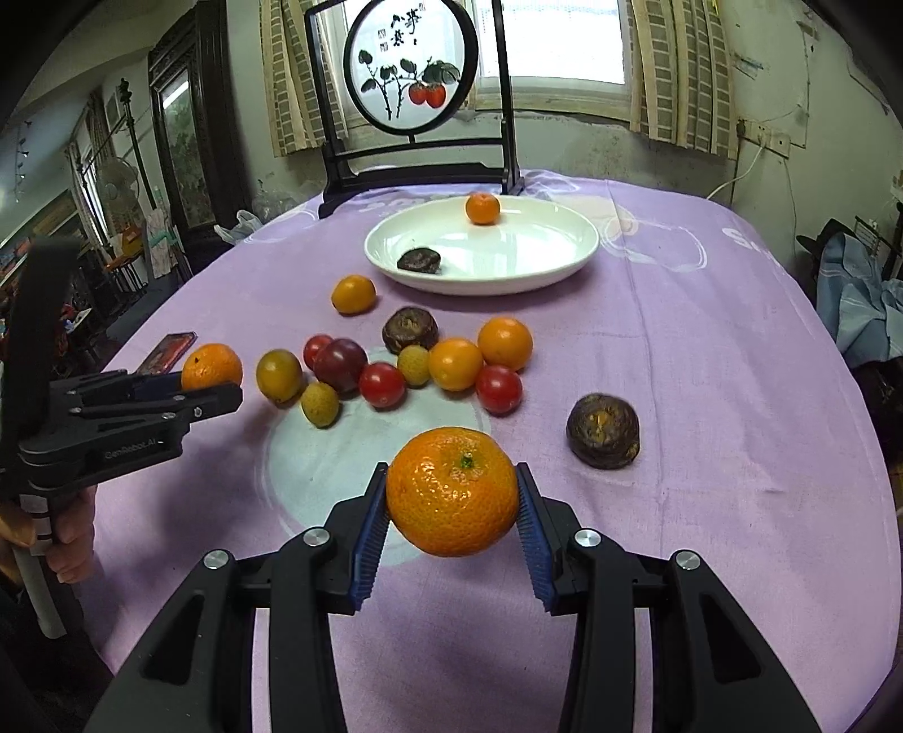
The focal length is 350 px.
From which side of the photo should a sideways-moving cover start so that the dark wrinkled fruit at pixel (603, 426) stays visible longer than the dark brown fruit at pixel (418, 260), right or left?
left
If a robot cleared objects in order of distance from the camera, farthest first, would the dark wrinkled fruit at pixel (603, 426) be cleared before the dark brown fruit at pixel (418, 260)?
no
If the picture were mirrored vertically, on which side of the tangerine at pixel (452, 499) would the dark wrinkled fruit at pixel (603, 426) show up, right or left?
right
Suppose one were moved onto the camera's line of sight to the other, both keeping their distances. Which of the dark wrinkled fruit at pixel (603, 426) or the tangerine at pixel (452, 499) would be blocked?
the dark wrinkled fruit
